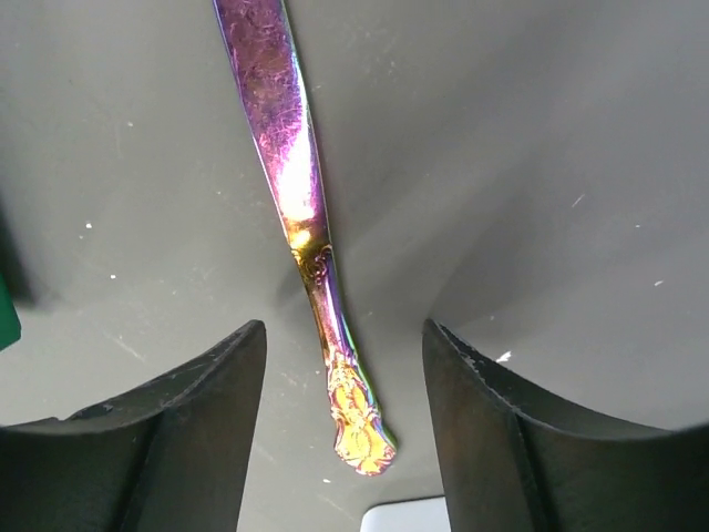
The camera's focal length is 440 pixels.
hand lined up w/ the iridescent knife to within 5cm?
no
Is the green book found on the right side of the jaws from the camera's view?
no
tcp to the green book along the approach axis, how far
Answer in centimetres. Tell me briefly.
For the fingertips to be even with the green book, the arm must advance 1.0cm.
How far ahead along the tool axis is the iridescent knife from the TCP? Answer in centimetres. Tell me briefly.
The remaining forward travel before the fingers are even with the iridescent knife is 4.3cm.
